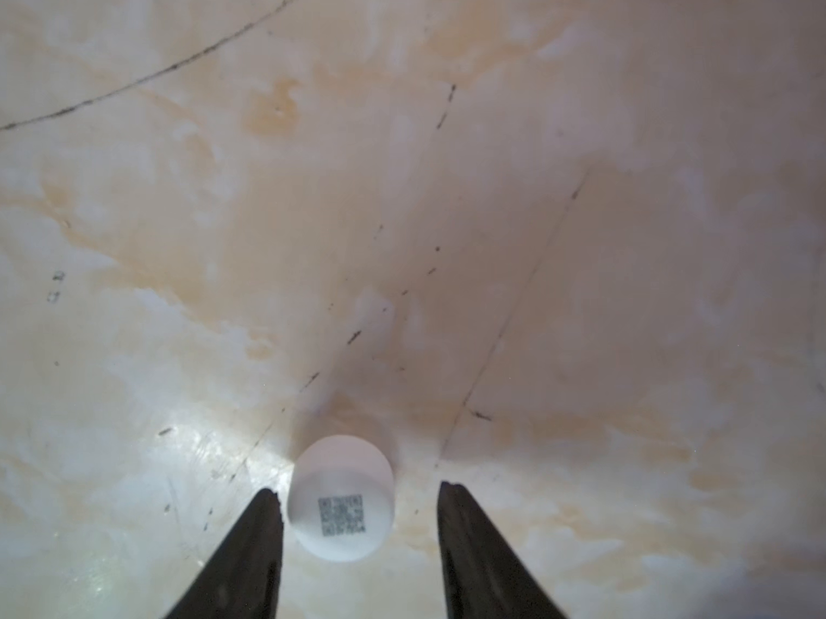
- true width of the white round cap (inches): 1
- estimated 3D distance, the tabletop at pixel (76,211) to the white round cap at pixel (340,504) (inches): 4
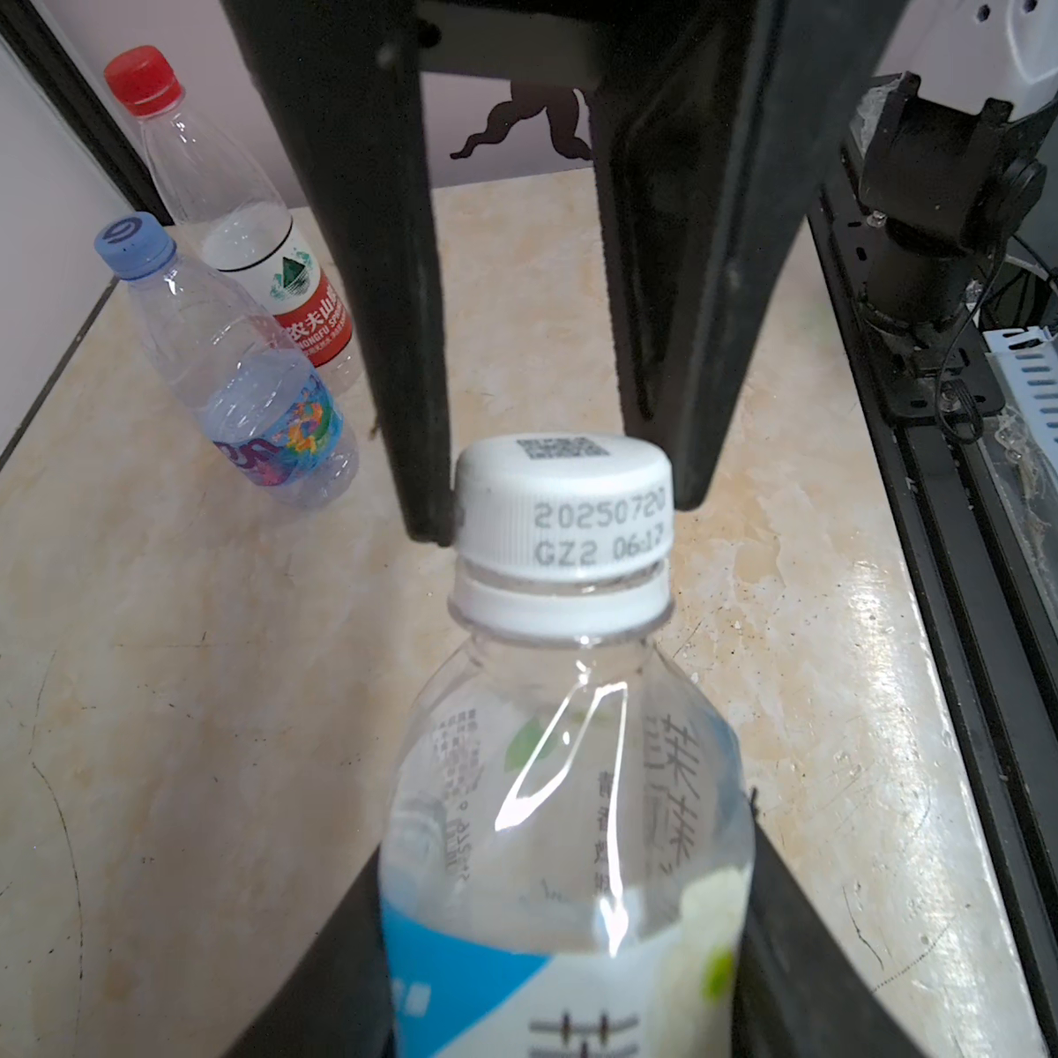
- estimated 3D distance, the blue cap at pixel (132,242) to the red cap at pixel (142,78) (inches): 4
